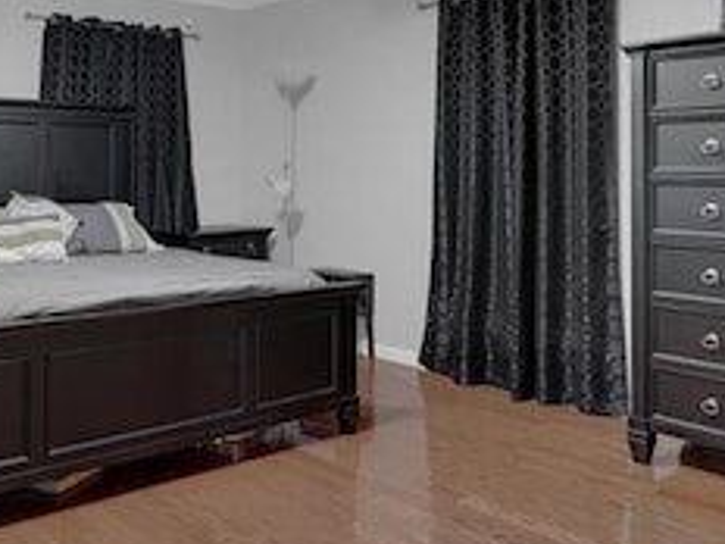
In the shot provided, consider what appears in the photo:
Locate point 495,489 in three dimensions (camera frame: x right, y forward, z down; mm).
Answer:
(443, 3364, 744)

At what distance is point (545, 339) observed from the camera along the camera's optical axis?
14.8 feet

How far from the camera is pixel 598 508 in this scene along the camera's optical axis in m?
3.24

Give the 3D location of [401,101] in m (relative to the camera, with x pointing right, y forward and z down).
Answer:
(0.21, 5.15, -1.00)

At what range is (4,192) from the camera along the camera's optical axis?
4.67m

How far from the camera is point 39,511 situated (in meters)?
3.00

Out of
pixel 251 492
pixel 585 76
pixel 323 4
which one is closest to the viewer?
pixel 251 492

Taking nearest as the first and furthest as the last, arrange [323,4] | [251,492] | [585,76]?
1. [251,492]
2. [585,76]
3. [323,4]

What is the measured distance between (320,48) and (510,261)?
1912 millimetres

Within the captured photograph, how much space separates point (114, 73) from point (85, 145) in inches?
22.3

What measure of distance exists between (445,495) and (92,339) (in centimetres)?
134

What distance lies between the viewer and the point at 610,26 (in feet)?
13.8

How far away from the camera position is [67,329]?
297 centimetres

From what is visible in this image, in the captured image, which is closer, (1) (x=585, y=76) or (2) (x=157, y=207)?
(1) (x=585, y=76)

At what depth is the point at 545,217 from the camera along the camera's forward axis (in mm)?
4453

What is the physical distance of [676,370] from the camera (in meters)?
3.63

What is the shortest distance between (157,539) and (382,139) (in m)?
3.04

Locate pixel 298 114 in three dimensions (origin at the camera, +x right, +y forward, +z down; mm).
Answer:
(-437, 5739, -1045)

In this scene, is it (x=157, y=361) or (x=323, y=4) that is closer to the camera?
(x=157, y=361)

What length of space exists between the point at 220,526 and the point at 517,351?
2.08 m

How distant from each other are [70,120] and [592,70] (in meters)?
2.84

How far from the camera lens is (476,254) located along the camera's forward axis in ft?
15.6

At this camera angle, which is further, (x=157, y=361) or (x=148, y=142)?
(x=148, y=142)
